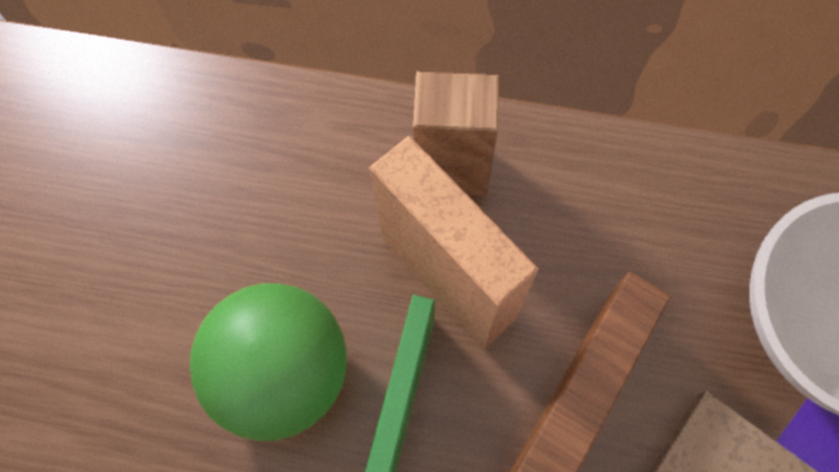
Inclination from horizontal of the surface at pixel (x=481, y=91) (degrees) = 0
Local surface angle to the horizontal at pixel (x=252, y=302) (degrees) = 38
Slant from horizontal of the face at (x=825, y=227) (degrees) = 60
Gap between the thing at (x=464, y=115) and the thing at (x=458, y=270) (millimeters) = 9
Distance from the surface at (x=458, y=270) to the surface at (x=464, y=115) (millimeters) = 60
